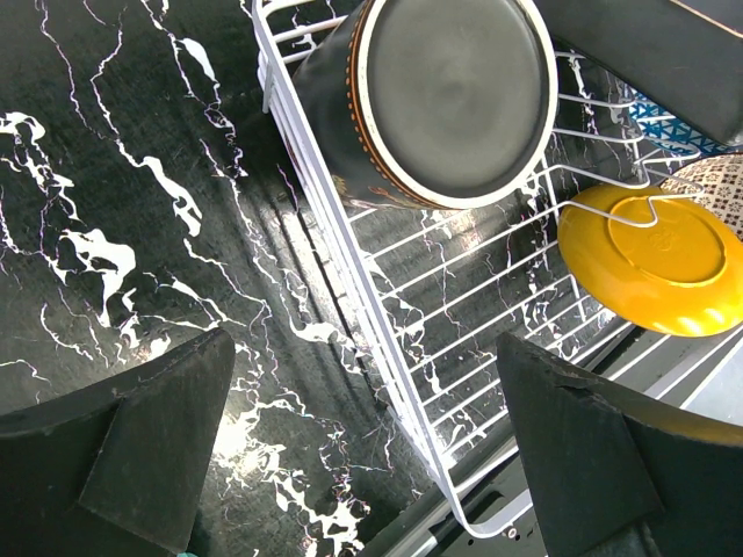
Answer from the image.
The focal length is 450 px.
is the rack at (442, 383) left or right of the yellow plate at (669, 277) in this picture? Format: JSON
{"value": "left"}
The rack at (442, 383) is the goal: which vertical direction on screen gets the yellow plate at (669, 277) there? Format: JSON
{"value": "down"}
